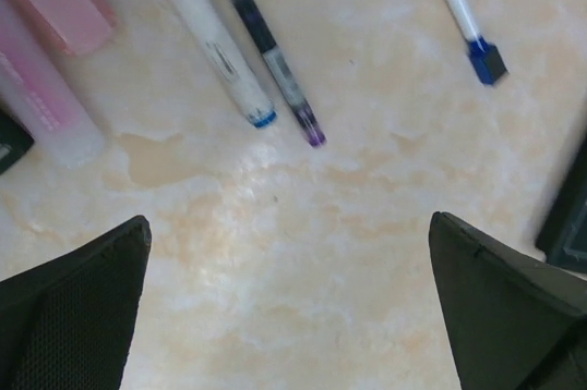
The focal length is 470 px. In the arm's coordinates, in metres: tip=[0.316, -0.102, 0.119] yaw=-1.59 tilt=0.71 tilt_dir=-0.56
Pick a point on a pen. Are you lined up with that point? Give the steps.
Pen: at (270, 48)
Going straight down, the gripper lands at: (210, 150)
Offset right in the image ≈ 0.029 m
Offset up in the image ≈ 0.051 m
Image right, in the arm's axes = (cos(yaw), sin(yaw)) = (cos(-1.59), sin(-1.59)) = (-0.019, -1.000)
Image up, in the arm's axes = (-sin(yaw), cos(yaw)) = (1.000, -0.019)
Move = offset right * image right + offset up * image up = 0.029 * (-0.019, -1.000) + 0.051 * (1.000, -0.019) = (0.050, -0.030) m
Target = tip + move = (0.316, -0.102) + (0.050, -0.030) = (0.366, -0.132) m
Distance to move = sqrt(0.050^2 + (-0.030)^2) = 0.058 m
Lined up (within 0.02 m)? 0.058 >= 0.02, so no
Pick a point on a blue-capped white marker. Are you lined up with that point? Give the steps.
Blue-capped white marker: at (488, 64)
Going straight down, the gripper lands at: (210, 150)
Offset right in the image ≈ 0.164 m
Offset up in the image ≈ 0.040 m
Image right, in the arm's axes = (cos(yaw), sin(yaw)) = (cos(-1.59), sin(-1.59)) = (-0.019, -1.000)
Image up, in the arm's axes = (-sin(yaw), cos(yaw)) = (1.000, -0.019)
Move = offset right * image right + offset up * image up = 0.164 * (-0.019, -1.000) + 0.040 * (1.000, -0.019) = (0.037, -0.165) m
Target = tip + move = (0.316, -0.102) + (0.037, -0.165) = (0.353, -0.267) m
Distance to move = sqrt(0.037^2 + (-0.165)^2) = 0.169 m
Lined up (within 0.02 m)? 0.169 >= 0.02, so no
